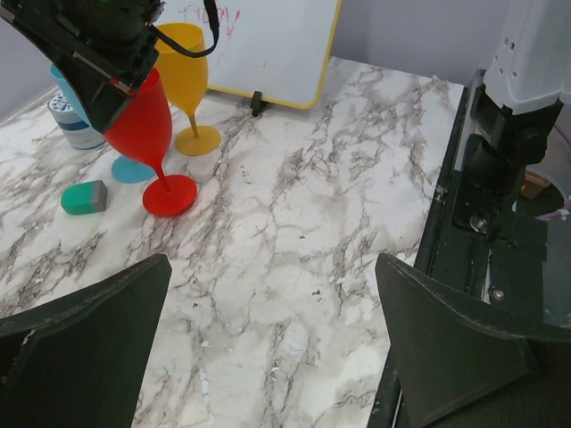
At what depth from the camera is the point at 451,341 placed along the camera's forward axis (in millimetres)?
82

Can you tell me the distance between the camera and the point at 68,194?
0.471 meters

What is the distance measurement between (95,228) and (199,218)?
137mm

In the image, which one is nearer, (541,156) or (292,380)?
(292,380)

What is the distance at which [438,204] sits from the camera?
0.483 meters

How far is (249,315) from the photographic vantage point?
0.386 m

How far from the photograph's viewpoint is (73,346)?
82 millimetres

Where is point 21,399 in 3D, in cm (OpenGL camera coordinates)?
(-5.1, -3.5, -6.7)

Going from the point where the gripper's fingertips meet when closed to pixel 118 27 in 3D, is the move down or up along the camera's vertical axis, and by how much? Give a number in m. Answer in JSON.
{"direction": "up", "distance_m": 0.162}

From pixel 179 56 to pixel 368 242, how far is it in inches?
12.89

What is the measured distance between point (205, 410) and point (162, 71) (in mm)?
389

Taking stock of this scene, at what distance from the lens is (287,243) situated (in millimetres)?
444

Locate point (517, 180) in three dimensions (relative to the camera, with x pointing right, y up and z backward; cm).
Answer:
(32.2, 5.3, -48.6)

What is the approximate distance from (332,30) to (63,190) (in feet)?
1.551

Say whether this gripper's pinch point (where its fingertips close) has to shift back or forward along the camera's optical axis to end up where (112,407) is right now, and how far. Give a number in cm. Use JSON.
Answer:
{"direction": "back", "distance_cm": 4.8}

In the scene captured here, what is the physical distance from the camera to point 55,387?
76mm

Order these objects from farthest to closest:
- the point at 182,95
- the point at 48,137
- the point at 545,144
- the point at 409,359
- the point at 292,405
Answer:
the point at 48,137
the point at 182,95
the point at 545,144
the point at 292,405
the point at 409,359

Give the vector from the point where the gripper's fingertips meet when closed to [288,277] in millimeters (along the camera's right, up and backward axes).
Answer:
(7, -51, -266)

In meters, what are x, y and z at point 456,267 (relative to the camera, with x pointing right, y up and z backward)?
(0.204, -0.059, -0.422)

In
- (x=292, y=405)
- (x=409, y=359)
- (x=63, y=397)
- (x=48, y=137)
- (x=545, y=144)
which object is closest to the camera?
(x=63, y=397)

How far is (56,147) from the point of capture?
0.564 meters

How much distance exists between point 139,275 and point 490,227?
0.451m

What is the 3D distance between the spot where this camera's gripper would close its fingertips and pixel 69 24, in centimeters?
24.6

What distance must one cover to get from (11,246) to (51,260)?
0.065 meters

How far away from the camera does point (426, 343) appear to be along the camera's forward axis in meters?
0.097

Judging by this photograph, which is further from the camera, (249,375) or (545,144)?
(545,144)

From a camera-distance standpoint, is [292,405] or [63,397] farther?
[292,405]
